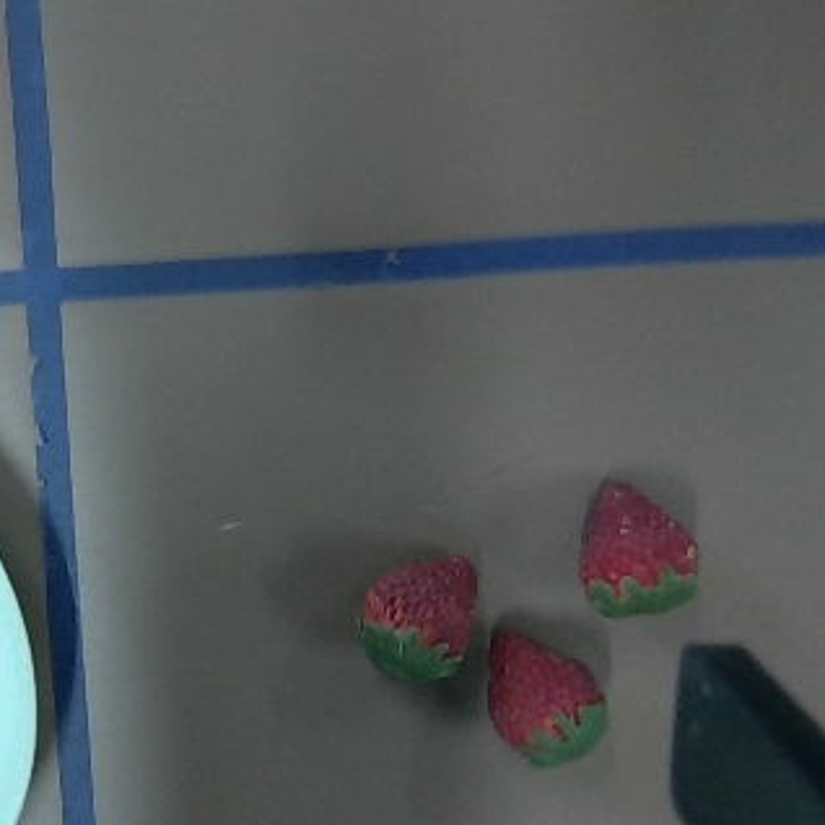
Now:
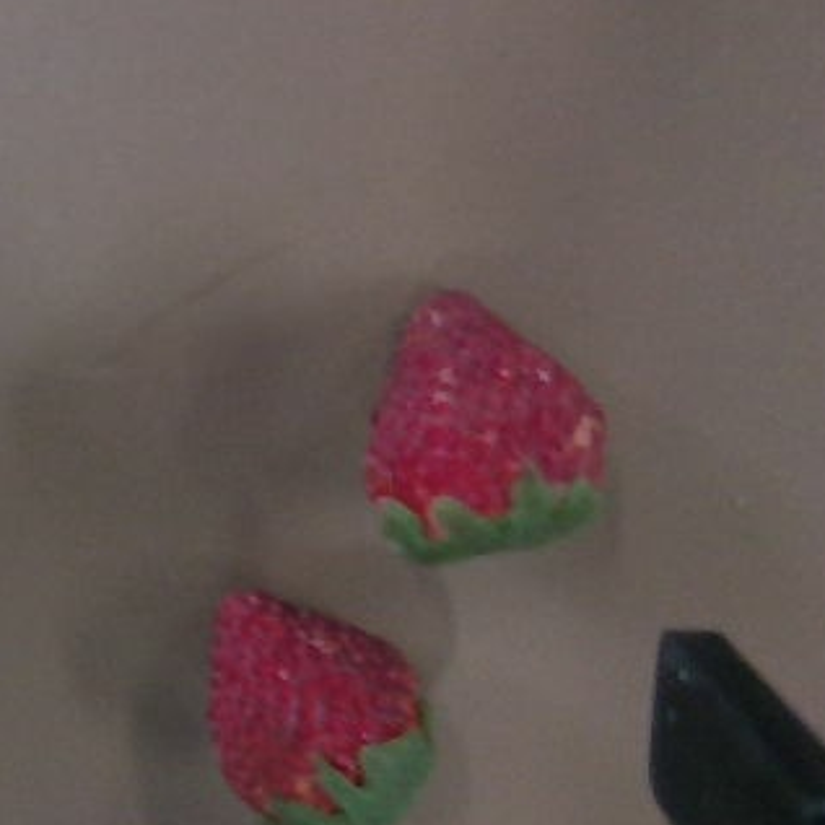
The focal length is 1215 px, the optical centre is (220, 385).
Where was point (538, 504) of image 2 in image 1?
[671, 584]
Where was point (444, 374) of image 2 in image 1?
[625, 520]
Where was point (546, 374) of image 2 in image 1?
[671, 524]
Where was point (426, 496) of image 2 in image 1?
[618, 577]
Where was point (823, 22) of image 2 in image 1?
[800, 368]
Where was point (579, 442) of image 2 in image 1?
[689, 557]
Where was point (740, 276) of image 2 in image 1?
[761, 486]
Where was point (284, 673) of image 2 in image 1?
[532, 668]
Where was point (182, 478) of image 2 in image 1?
[475, 570]
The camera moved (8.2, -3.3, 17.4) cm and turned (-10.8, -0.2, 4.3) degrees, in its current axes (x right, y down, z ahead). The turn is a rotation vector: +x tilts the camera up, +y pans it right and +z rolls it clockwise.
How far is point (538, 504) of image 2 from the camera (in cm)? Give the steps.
Same point in image 1: (671, 584)
Lens distortion: small
With the camera's turn undone = (671, 584) rotated by (10.8, 0.2, -4.3) degrees = (676, 319)
Shift in y = 319 - 504 = -185 px
Pixels from centre = 319 - 385 = -66 px
Depth = (focal length · move down - pixels from centre · move ahead) / shift = (1215 · (-3.3) - (-66) · 17.4) / (-185) = (-4009.5 - (-1148.4)) / (-185) = -2861.1 / (-185) = 15.5 cm
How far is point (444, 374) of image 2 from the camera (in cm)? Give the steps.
Same point in image 1: (625, 520)
Lens distortion: small
With the camera's turn undone = (625, 520) rotated by (10.8, 0.2, -4.3) degrees = (630, 260)
Shift in x = 630 - 444 = 186 px
Pixels from centre = 630 - 220 = 410 px
Depth = (focal length · move right - pixels from centre · move ahead) / shift = (1215 · 8.2 - 410 · 17.4) / 186 = (9963 - 7134) / 186 = 2829 / 186 = 15.2 cm
